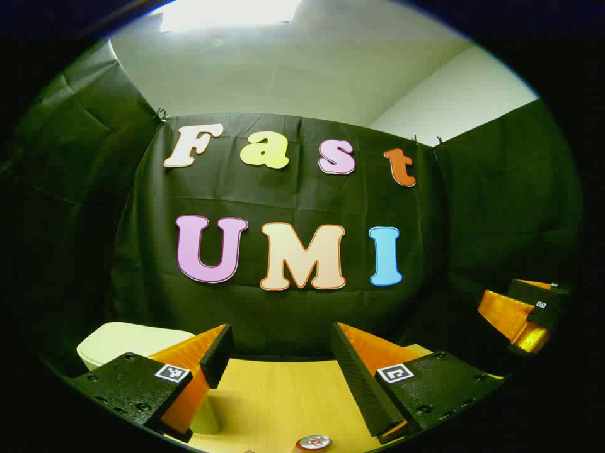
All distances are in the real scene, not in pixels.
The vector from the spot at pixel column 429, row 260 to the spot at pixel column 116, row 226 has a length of 1.466 m.
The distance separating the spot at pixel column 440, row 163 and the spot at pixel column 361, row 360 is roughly 1.218 m.
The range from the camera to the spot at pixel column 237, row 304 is 0.704 m.
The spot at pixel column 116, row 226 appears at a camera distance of 0.626 m.
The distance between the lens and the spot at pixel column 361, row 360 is 0.081 m.
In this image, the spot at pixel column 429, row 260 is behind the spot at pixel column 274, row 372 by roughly 0.289 m.
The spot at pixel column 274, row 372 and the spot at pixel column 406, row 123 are 2.040 m apart.
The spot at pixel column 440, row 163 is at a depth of 0.893 m.
